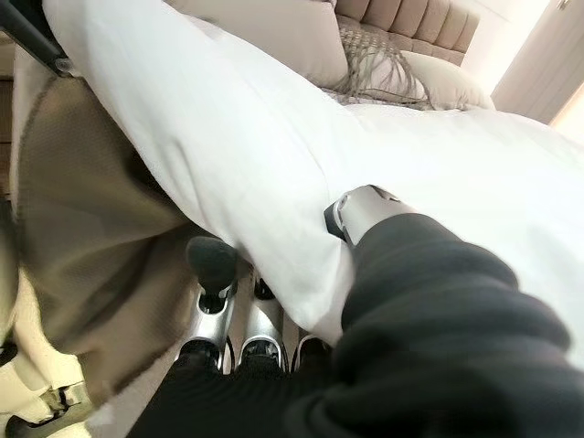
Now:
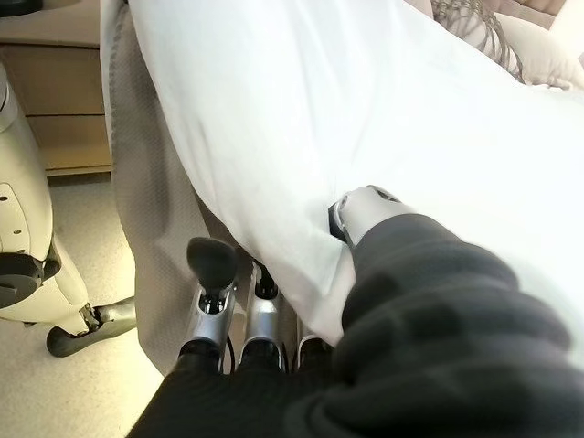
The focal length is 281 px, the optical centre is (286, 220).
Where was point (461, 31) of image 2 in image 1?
[369, 66]
